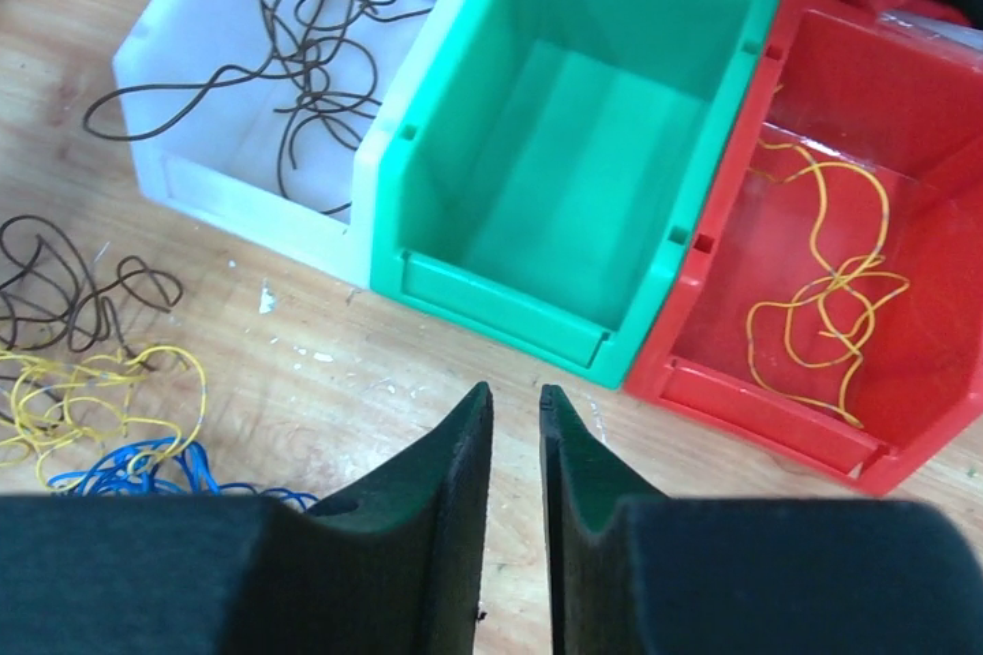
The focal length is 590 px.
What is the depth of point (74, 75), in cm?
32.3
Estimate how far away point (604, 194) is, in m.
0.306
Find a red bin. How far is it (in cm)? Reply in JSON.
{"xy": [874, 96], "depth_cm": 26.7}
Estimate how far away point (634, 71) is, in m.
0.319
